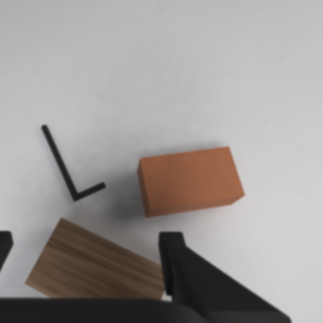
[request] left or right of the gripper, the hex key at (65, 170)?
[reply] From what I can see, left.
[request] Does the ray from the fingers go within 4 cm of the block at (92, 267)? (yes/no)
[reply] no
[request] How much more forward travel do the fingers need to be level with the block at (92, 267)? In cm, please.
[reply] Still 6.6 cm.
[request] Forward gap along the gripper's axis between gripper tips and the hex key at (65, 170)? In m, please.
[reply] 0.148 m or so.
